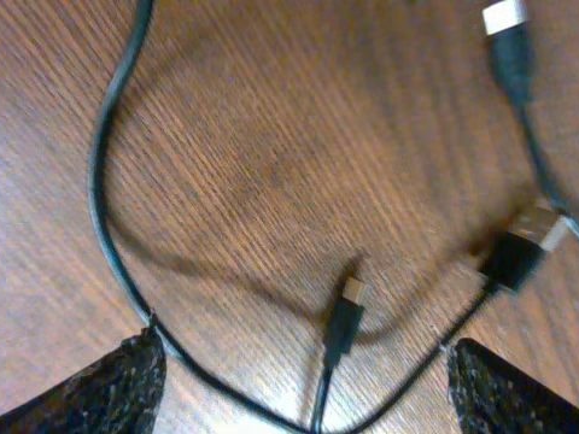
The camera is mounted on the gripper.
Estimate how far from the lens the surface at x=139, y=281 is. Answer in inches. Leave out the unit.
4.7
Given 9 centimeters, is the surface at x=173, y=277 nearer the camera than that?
No
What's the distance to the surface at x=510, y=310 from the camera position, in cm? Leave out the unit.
12.9
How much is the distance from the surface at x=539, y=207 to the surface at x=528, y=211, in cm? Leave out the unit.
0.4
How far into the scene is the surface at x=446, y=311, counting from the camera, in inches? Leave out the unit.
5.0
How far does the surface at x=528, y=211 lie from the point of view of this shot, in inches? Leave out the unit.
4.8
